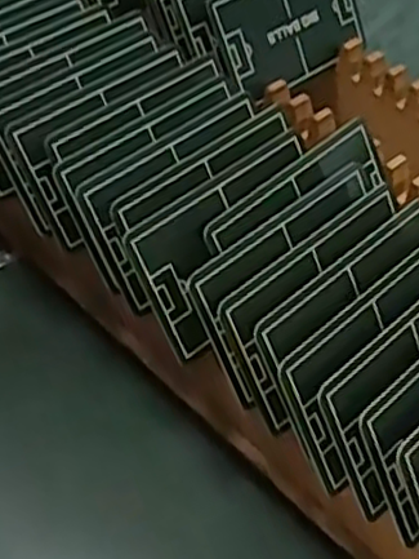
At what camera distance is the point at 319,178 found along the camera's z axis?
294 mm

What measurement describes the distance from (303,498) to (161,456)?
0.218 ft

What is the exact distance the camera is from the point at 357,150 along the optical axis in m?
0.309

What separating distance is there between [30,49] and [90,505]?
183mm

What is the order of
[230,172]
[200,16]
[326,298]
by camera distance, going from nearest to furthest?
[326,298], [230,172], [200,16]

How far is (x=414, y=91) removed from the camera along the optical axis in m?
0.378

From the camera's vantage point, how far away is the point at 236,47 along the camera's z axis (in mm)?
369

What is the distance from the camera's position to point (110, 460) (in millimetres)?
344

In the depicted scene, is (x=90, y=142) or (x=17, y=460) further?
(x=17, y=460)

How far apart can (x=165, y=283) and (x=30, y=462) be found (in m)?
0.113

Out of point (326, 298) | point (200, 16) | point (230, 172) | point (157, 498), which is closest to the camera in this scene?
point (326, 298)

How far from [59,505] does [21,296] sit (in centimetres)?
10.6

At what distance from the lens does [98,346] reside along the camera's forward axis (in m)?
0.371

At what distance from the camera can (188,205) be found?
28.6 cm

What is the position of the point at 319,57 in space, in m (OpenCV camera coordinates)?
(0.053, -0.106, 0.397)

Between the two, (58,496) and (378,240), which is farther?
(58,496)

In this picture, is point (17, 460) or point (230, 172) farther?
point (17, 460)

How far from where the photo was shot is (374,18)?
534 millimetres

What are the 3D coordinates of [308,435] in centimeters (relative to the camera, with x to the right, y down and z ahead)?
(3.1, 4.8, 25.1)

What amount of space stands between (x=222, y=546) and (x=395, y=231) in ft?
0.456

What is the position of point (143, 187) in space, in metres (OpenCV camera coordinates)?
(-0.023, -0.031, 0.290)

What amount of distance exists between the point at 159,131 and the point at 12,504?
0.522ft

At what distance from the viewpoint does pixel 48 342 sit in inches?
14.91
